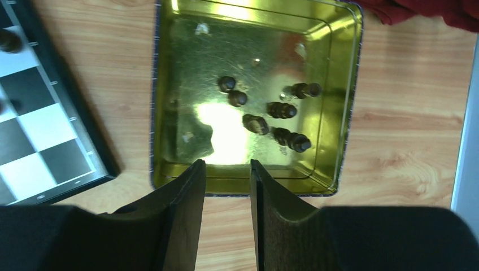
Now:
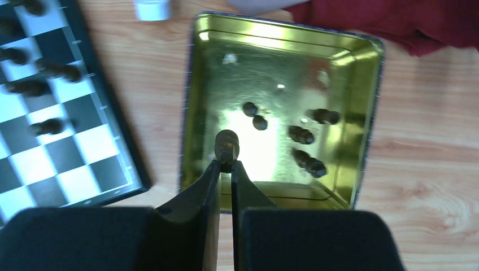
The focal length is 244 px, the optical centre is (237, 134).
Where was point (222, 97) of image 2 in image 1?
[195, 72]
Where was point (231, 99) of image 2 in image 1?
[206, 73]
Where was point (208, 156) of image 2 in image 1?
[182, 137]
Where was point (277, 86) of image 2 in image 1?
[253, 59]
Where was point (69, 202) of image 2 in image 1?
[17, 198]
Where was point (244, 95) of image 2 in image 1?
[220, 69]
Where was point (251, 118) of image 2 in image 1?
[227, 94]
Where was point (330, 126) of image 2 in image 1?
[309, 101]
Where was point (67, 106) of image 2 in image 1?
[4, 83]
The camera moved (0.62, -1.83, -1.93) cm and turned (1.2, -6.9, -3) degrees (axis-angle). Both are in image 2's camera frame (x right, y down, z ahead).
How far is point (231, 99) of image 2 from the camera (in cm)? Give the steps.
Same point in image 1: (206, 73)
Lens distortion: small
With the camera's turn undone = (206, 73) rotated by (-1.2, 6.9, 3) degrees = (239, 78)
Disparity in y = 78 - 99 = -21 px
Pixels from centre = 78 - 134 = -56 px
Depth = (focal length * move down - pixels from centre * move ahead) / disparity = (244 * (-1.83) - (-56) * (-1.93)) / (-21) = (-446.52 - 108.08) / (-21) = -554.6 / (-21) = 26.4 cm
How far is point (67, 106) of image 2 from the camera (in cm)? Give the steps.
Same point in image 1: (4, 83)
Lens distortion: small
With the camera's turn undone = (4, 83) rotated by (-1.2, 6.9, 3) degrees = (58, 83)
Disparity in y = 83 - 106 = -23 px
Pixels from centre = 83 - 134 = -51 px
Depth = (focal length * move down - pixels from centre * move ahead) / disparity = (244 * (-1.83) - (-51) * (-1.93)) / (-23) = (-446.52 - 98.43) / (-23) = -544.95 / (-23) = 23.7 cm
